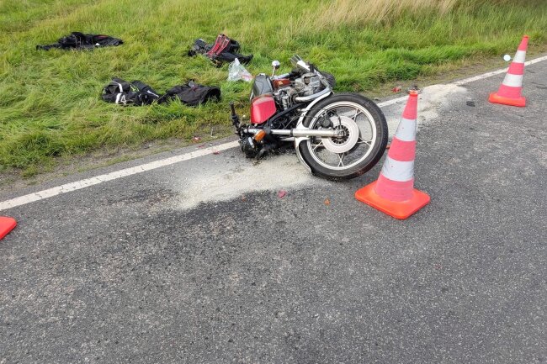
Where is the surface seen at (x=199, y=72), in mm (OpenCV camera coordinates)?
(-1132, -1682, 6527)

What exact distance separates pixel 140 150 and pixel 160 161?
0.38 metres

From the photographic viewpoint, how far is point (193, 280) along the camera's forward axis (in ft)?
9.09

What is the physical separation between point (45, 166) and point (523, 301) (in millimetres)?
4240

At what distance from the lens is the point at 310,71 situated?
4105 millimetres

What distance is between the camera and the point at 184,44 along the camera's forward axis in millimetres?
7566

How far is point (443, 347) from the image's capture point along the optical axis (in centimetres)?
230

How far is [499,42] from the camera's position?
8.56 m

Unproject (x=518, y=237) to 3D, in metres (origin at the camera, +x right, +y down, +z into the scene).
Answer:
(1.82, 0.41, 3.15)

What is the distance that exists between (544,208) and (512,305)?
134cm

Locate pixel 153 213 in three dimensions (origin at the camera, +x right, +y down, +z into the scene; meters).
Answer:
(-0.98, 0.25, 3.47)

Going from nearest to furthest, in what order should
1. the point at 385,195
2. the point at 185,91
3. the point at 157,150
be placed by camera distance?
the point at 385,195, the point at 157,150, the point at 185,91

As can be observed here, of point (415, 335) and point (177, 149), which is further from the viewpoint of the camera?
point (177, 149)

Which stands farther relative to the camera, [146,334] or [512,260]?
[512,260]

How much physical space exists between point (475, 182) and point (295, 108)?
1797mm

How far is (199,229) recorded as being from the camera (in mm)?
3273

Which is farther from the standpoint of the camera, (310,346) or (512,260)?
(512,260)

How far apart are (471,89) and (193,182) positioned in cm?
473

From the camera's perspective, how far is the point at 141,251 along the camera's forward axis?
3029 millimetres

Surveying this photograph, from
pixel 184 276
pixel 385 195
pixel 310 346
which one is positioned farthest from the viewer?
pixel 385 195

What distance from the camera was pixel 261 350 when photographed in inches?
90.3

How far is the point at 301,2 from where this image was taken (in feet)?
33.3

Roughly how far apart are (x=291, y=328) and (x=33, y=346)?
4.67 feet
